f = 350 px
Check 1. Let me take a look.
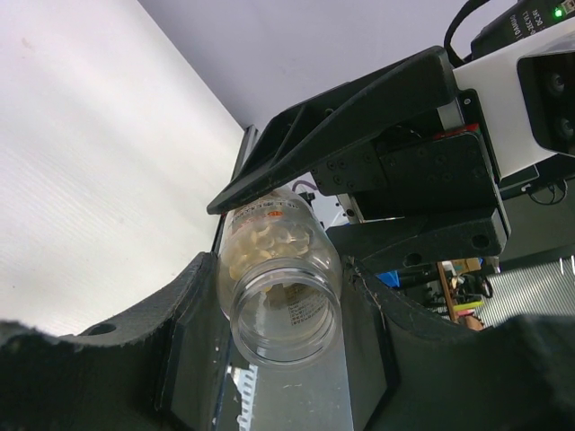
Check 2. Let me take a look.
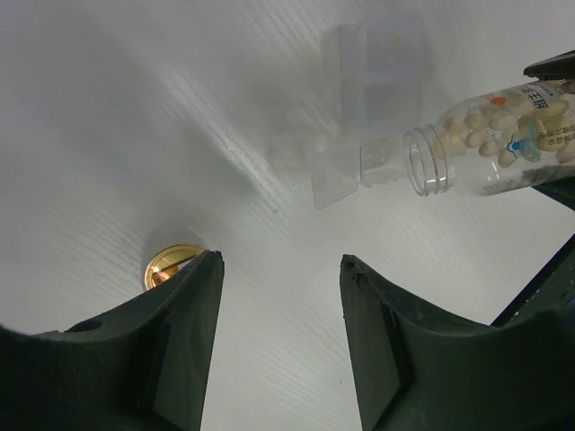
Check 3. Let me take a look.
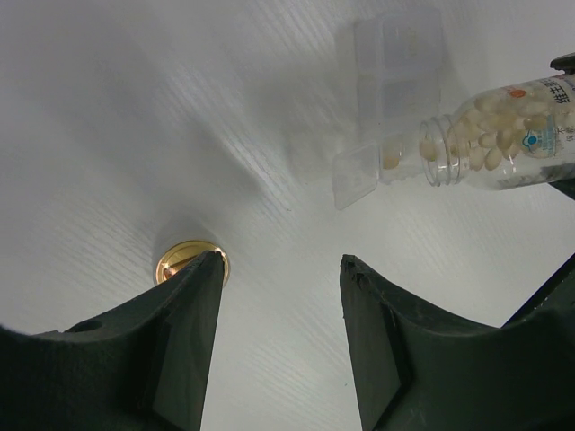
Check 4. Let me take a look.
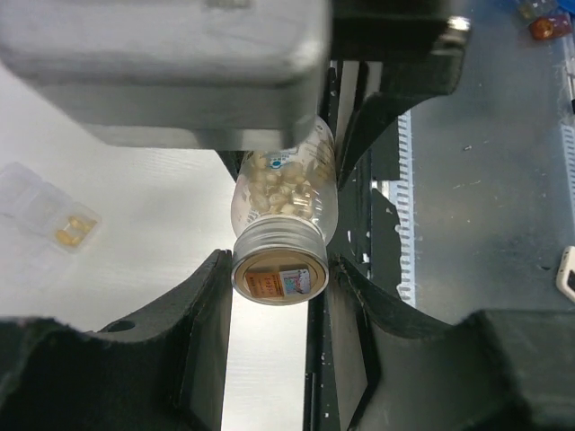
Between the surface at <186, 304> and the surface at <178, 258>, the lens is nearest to the surface at <186, 304>.
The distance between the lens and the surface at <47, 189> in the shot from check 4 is 314 millimetres.
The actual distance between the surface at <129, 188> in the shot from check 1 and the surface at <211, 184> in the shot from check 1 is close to 169 millimetres.
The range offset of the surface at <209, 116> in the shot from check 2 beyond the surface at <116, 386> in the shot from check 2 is 119 millimetres.
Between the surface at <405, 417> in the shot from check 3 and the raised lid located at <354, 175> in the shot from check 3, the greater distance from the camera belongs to the raised lid located at <354, 175> in the shot from check 3.
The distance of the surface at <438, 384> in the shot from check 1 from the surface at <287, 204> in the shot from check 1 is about 106 millimetres.
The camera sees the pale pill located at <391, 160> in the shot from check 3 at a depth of 208 millimetres.
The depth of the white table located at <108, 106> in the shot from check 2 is 159 millimetres.
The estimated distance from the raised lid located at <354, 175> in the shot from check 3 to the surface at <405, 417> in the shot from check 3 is 153 millimetres.
